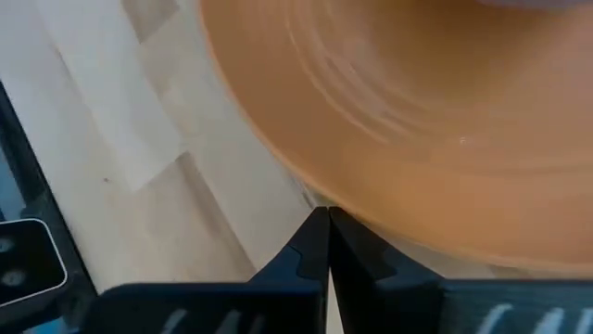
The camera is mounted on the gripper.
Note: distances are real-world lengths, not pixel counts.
How much is the distance from the spot at pixel 300,141 to the spot at pixel 410,164?
46 mm.
Let me know the depth of the spot at pixel 33,211.
171 mm.
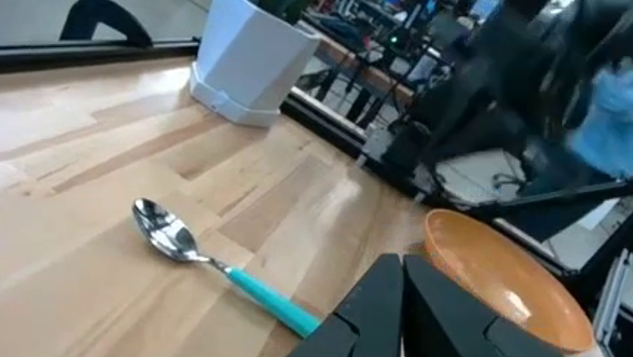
How much is the distance from the spot at pixel 285,30 to the spot at pixel 102,210?
338 mm.
Let me know the depth of the spot at pixel 285,30.
606 mm.
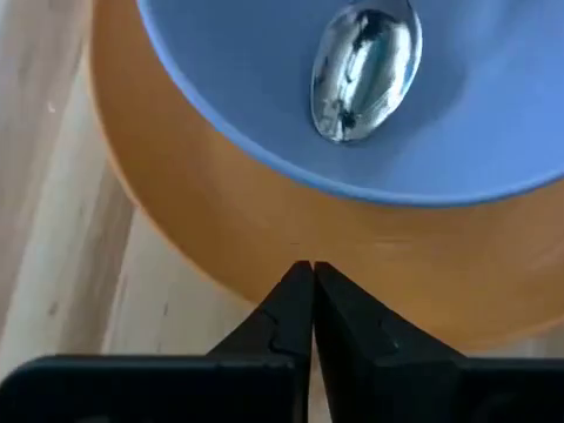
How much is the distance from the spot at pixel 311,283 to the spot at pixel 153,257?
108 mm.
Let me know the depth of the spot at pixel 6,206.
177 mm.
